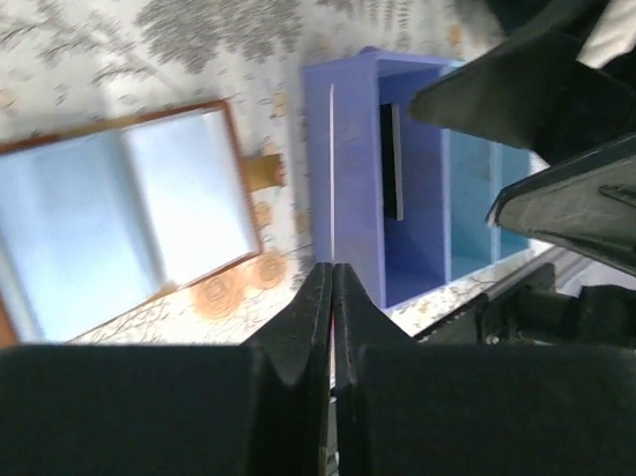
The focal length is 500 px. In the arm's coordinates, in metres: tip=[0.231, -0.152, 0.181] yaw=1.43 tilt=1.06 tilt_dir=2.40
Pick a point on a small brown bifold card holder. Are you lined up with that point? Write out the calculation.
Small brown bifold card holder: pixel (91, 221)
Where the gripper would land, going straight down: (121, 223)
Offset right in the picture ≈ -0.015 m
Offset up in the picture ≈ 0.003 m
Picture right, in the arm's axes = (cos(yaw), sin(yaw)) = (cos(1.43), sin(1.43)) = (0.140, 0.990)
Picture up, in the arm's axes = (-sin(yaw), cos(yaw)) = (-0.990, 0.140)
Move = offset right · picture right + offset up · picture up = -0.015 · (0.140, 0.990) + 0.003 · (-0.990, 0.140) = (-0.005, -0.014) m
New position = tip + move = (0.231, -0.152) + (-0.005, -0.014) = (0.226, -0.166) m
Length of the move = √((-0.005)² + (-0.014)²) = 0.015 m
Lined up (within 0.02 m)? 0.015 < 0.02, so yes
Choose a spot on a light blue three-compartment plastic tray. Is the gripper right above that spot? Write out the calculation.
Light blue three-compartment plastic tray: pixel (347, 176)
Where the gripper would land, going straight down: (121, 223)
Offset right in the picture ≈ 0.138 m
Offset up in the picture ≈ 0.025 m
Picture right, in the arm's axes = (cos(yaw), sin(yaw)) = (cos(1.43), sin(1.43)) = (0.140, 0.990)
Picture up, in the arm's axes = (-sin(yaw), cos(yaw)) = (-0.990, 0.140)
Move = offset right · picture right + offset up · picture up = 0.138 · (0.140, 0.990) + 0.025 · (-0.990, 0.140) = (-0.005, 0.140) m
New position = tip + move = (0.231, -0.152) + (-0.005, 0.140) = (0.226, -0.012) m
Length of the move = √((-0.005)² + 0.140²) = 0.140 m
Lined up (within 0.02 m)? 0.140 ≥ 0.02, so no
